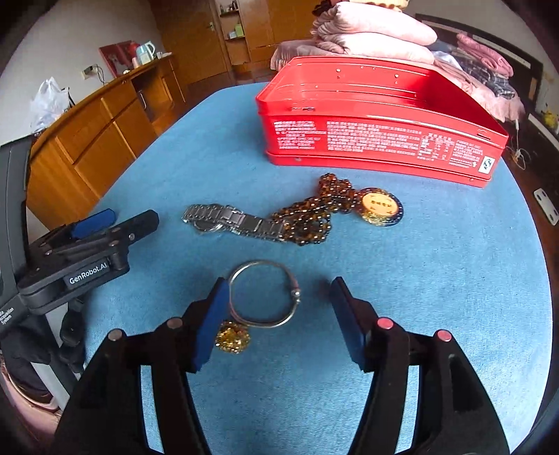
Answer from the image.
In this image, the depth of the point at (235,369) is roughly 0.104 metres.
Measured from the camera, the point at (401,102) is 0.270 metres away.
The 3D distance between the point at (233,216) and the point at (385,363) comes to 0.142 metres.
